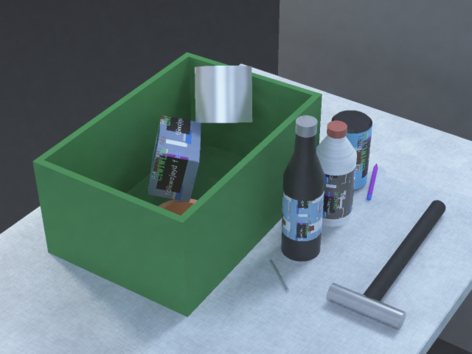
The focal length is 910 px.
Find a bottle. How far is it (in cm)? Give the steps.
Location: (303, 195)
Edge pixels: (283, 187), (324, 189)
Size in the image = √((324 - 283)² + (189 - 187)²) = 41 px
Actual size ≈ 5.8 cm
Depth = focal length · actual size / size in the image = 910 · 5.8 / 41 = 128.7 cm
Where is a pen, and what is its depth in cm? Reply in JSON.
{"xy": [372, 182], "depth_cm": 151.3}
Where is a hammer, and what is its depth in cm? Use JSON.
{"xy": [388, 275], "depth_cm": 130.4}
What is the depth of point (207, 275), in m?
1.285
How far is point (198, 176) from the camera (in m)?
1.538
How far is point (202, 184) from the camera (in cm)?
151.9
